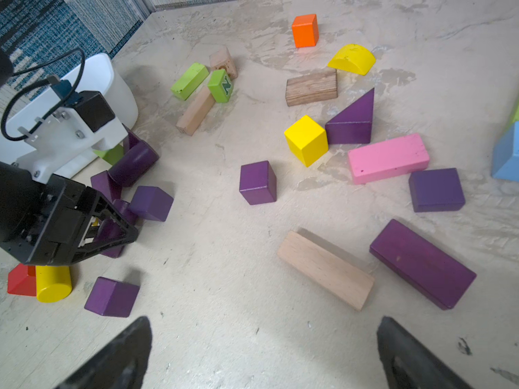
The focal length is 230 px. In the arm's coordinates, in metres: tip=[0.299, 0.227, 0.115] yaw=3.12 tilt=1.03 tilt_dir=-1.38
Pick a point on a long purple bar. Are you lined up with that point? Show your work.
Long purple bar: at (421, 264)
Going straight down, the gripper lands at: (307, 341)
Offset right in the image ~ 0.087 m
Offset up in the image ~ 0.044 m
Image right, in the arm's axes = (cos(yaw), sin(yaw)) = (cos(3.12), sin(3.12)) = (-1.000, 0.022)
Image up, in the arm's axes = (-sin(yaw), cos(yaw)) = (-0.022, -1.000)
Move = offset right * image right + offset up * image up = 0.087 * (-1.000, 0.022) + 0.044 * (-0.022, -1.000) = (-0.088, -0.042) m
Target = tip + move = (0.299, 0.227) + (-0.088, -0.042) = (0.211, 0.185) m
Distance to move = sqrt((-0.088)**2 + (-0.042)**2) = 0.098 m
Lined up (within 0.02 m)? 0.098 >= 0.02, so no
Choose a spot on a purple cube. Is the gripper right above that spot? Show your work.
Purple cube: at (257, 183)
Going straight down, the gripper lands at: (307, 341)
Offset right in the image ~ -0.032 m
Offset up in the image ~ 0.121 m
Image right, in the arm's axes = (cos(yaw), sin(yaw)) = (cos(3.12), sin(3.12)) = (-1.000, 0.022)
Image up, in the arm's axes = (-sin(yaw), cos(yaw)) = (-0.022, -1.000)
Move = offset right * image right + offset up * image up = -0.032 * (-1.000, 0.022) + 0.121 * (-0.022, -1.000) = (0.029, -0.122) m
Target = tip + move = (0.299, 0.227) + (0.029, -0.122) = (0.328, 0.105) m
Distance to move = sqrt(0.029**2 + (-0.122)**2) = 0.125 m
Lined up (within 0.02 m)? 0.125 >= 0.02, so no
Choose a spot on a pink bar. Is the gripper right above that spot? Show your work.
Pink bar: at (388, 158)
Going straight down, the gripper lands at: (307, 341)
Offset right in the image ~ 0.085 m
Offset up in the image ~ 0.132 m
Image right, in the arm's axes = (cos(yaw), sin(yaw)) = (cos(3.12), sin(3.12)) = (-1.000, 0.022)
Image up, in the arm's axes = (-sin(yaw), cos(yaw)) = (-0.022, -1.000)
Move = offset right * image right + offset up * image up = 0.085 * (-1.000, 0.022) + 0.132 * (-0.022, -1.000) = (-0.088, -0.130) m
Target = tip + move = (0.299, 0.227) + (-0.088, -0.130) = (0.211, 0.097) m
Distance to move = sqrt((-0.088)**2 + (-0.130)**2) = 0.157 m
Lined up (within 0.02 m)? 0.157 >= 0.02, so no
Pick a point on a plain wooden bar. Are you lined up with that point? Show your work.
Plain wooden bar: at (325, 270)
Going straight down, the gripper lands at: (307, 341)
Offset right in the image ~ 0.021 m
Offset up in the image ~ 0.045 m
Image right, in the arm's axes = (cos(yaw), sin(yaw)) = (cos(3.12), sin(3.12)) = (-1.000, 0.022)
Image up, in the arm's axes = (-sin(yaw), cos(yaw)) = (-0.022, -1.000)
Move = offset right * image right + offset up * image up = 0.021 * (-1.000, 0.022) + 0.045 * (-0.022, -1.000) = (-0.022, -0.045) m
Target = tip + move = (0.299, 0.227) + (-0.022, -0.045) = (0.277, 0.182) m
Distance to move = sqrt((-0.022)**2 + (-0.045)**2) = 0.050 m
Lined up (within 0.02 m)? 0.050 >= 0.02, so no
